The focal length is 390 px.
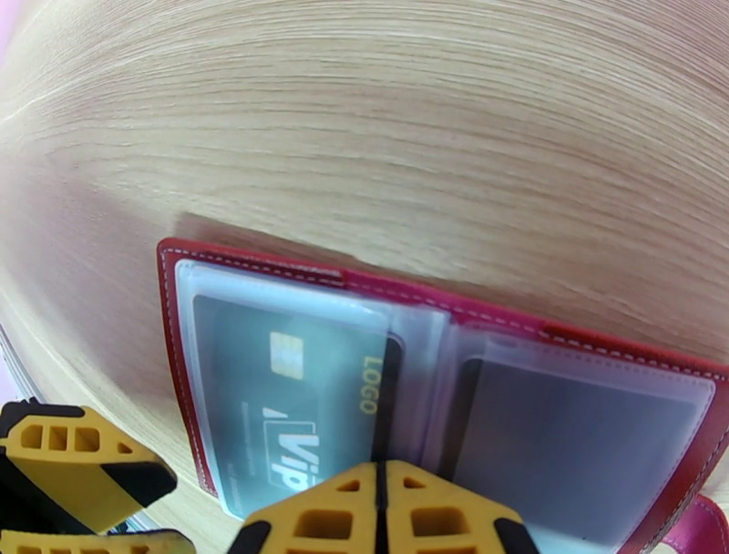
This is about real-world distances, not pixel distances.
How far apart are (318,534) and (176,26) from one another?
147 mm

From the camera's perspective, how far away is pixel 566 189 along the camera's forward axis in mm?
64

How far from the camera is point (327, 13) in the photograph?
0.229 ft

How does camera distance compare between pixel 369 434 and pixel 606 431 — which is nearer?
pixel 606 431

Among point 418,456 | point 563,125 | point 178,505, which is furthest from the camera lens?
point 178,505

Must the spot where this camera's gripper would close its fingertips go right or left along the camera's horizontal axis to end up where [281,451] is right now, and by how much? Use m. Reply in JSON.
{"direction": "left", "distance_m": 0.029}

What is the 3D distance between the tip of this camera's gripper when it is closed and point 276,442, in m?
0.031

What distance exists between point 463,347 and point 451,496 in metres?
0.032

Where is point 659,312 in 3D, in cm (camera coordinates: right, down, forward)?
(5.7, 0.5, 6.2)

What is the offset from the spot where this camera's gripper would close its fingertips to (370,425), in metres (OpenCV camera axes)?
(-0.004, -0.017, -0.006)

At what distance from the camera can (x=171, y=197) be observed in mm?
101

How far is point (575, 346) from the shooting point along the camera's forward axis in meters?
0.065

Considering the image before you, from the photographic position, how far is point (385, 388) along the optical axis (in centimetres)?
8.0

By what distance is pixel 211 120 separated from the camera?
8.9 cm

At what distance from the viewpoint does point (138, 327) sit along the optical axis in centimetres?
12.5

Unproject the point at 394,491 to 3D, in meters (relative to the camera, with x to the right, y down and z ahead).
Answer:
(0.003, 0.044, 0.073)

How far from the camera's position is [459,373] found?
7.3cm

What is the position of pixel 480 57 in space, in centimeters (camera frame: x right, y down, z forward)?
(2.0, -4.4, 6.3)

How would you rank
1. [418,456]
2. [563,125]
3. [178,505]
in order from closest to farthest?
[563,125] < [418,456] < [178,505]

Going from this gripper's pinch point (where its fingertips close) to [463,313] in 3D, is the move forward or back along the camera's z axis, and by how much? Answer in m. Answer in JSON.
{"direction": "back", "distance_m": 0.017}

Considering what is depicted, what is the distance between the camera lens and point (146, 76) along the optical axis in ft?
0.310

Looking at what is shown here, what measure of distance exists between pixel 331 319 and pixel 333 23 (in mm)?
67

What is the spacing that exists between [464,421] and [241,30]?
0.360 feet

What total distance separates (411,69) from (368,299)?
0.048 m

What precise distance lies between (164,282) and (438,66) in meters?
0.090

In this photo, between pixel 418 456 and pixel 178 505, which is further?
pixel 178 505

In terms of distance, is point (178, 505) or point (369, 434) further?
point (178, 505)
